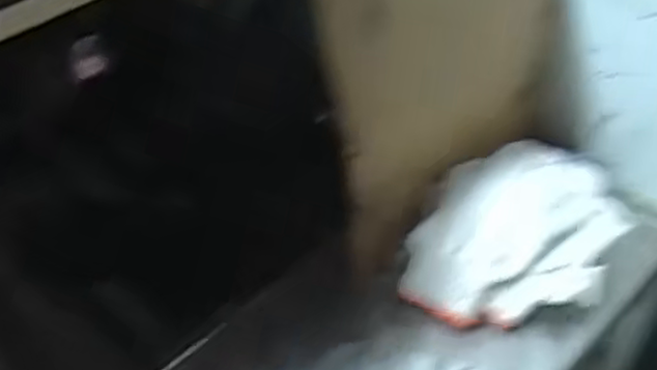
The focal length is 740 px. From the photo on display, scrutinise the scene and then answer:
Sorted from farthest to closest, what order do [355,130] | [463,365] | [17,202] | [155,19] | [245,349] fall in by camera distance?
[155,19], [17,202], [245,349], [463,365], [355,130]

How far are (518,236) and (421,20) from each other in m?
0.19

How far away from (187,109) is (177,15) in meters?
0.13

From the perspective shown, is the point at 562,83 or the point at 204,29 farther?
the point at 204,29

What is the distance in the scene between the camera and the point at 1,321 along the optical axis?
75.3 cm

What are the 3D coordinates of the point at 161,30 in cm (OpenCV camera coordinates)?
(-22.4, -20.6, 98.1)

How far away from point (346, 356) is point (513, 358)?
134 millimetres

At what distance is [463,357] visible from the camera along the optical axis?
1.964ft

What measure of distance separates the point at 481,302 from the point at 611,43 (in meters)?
0.26

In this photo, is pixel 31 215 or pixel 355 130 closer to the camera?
pixel 355 130

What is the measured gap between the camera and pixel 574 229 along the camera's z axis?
61.6 centimetres

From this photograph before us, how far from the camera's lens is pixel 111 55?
95.7 cm

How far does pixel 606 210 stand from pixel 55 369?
0.56 m

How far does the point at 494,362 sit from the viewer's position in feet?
1.95

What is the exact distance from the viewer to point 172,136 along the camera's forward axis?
1.02 meters

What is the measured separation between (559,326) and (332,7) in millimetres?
325

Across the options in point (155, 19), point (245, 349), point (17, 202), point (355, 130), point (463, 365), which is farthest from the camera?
point (155, 19)

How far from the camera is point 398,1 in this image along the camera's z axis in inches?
20.34

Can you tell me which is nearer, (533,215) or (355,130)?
(355,130)

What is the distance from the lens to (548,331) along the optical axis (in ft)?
2.00

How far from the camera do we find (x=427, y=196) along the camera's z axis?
2.118ft

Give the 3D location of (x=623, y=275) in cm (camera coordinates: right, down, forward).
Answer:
(24.8, 7.6, 62.6)

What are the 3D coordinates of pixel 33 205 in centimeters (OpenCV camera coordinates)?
(-30.8, 2.2, 77.2)
